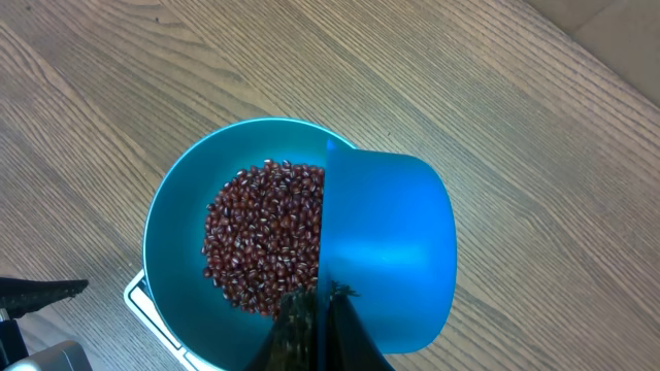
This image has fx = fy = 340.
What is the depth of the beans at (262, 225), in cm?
26.9
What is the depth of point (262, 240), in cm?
26.2
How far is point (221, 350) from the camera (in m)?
0.22
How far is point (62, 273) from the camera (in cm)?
31.5
